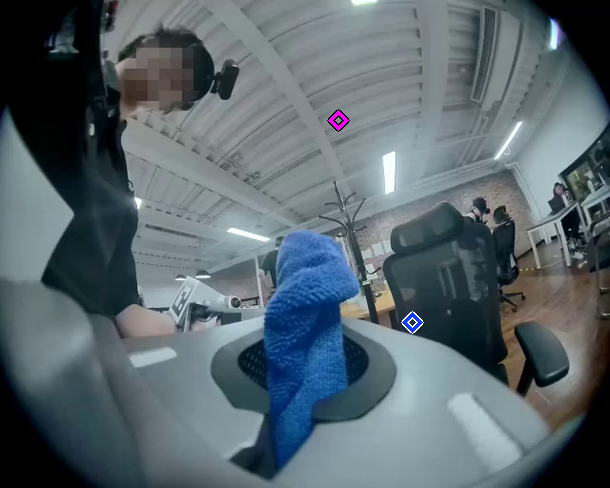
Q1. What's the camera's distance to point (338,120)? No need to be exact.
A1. Around 150cm

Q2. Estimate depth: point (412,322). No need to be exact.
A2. Around 49cm

